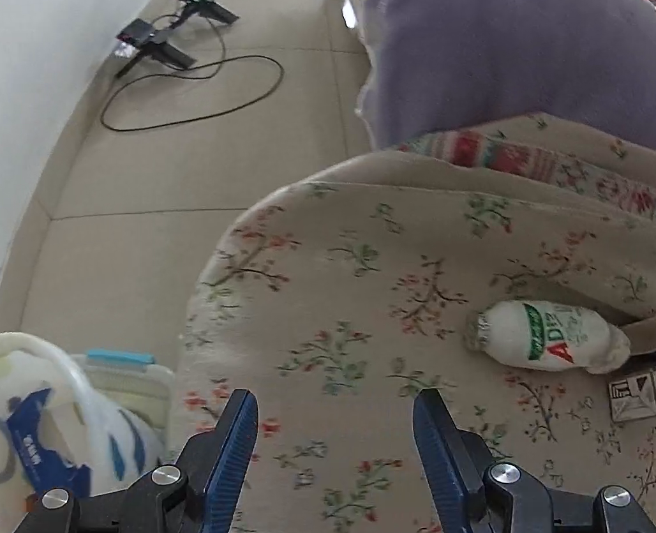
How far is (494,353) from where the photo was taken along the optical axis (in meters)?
0.23

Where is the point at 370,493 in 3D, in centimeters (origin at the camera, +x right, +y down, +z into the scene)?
(2.4, 13.1, 20.0)

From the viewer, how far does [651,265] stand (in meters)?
0.22

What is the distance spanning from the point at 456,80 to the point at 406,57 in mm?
32

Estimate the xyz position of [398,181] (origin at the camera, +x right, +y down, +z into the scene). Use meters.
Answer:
(0.043, -0.053, 0.238)

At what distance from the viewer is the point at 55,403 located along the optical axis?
269 millimetres

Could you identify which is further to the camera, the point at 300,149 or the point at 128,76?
the point at 128,76

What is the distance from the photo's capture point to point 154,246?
0.65m

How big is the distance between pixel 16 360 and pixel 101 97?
0.84 metres

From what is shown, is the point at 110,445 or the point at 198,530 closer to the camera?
the point at 198,530

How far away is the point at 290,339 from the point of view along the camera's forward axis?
0.24 metres

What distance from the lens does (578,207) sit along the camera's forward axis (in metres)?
0.21

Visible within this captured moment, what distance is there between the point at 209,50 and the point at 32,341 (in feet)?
3.37

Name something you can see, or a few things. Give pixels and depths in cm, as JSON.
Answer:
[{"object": "printed plastic liner", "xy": [39, 449], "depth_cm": 24.9}, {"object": "beige floral quilt", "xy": [350, 316], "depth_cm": 25.4}]

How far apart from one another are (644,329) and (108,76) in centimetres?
118.1

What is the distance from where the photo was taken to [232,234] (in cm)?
26.8

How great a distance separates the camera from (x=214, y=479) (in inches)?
2.83

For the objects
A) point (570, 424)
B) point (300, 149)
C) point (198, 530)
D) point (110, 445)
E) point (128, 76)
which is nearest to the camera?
point (198, 530)
